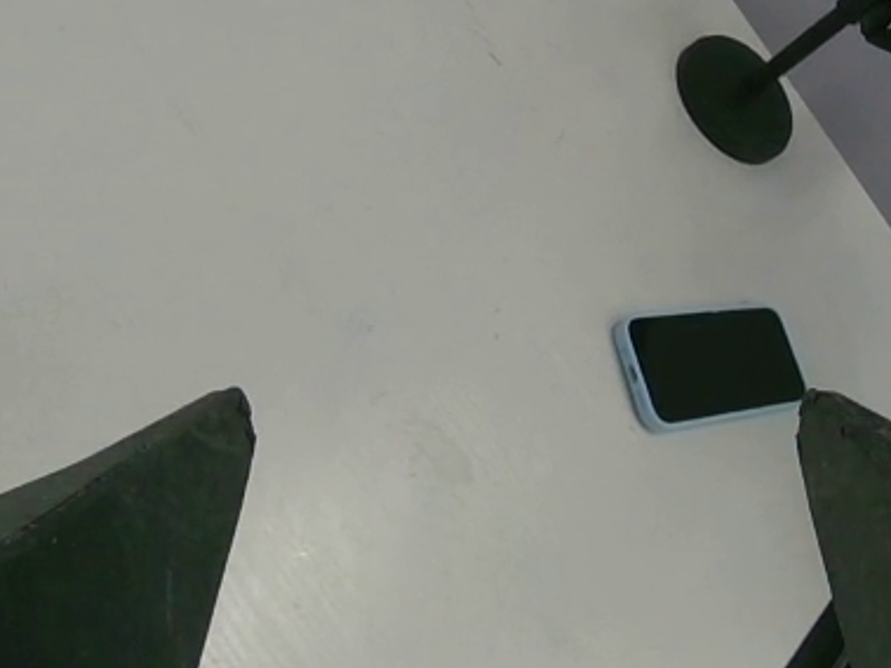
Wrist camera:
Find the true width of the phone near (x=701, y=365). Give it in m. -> My estimate is 0.073m.
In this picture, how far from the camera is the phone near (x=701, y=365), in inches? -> About 23.2in.
